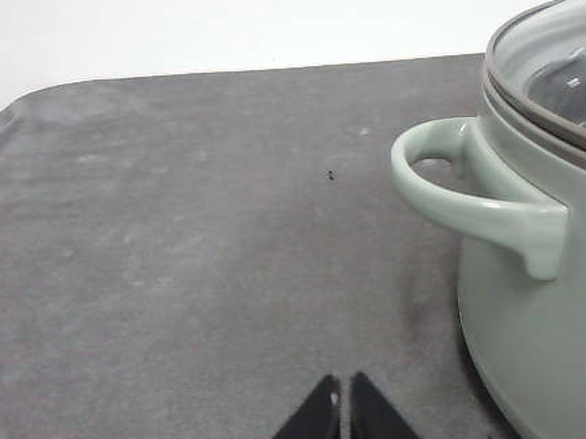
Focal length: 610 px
As far as I can tell, the spot at (2, 376) is 32.5 centimeters from the camera.
As far as I can tell, the spot at (45, 400) is 30.6 centimeters from the camera.
As far as I can tell, the spot at (111, 357) is 32.7 centimeters from the camera.
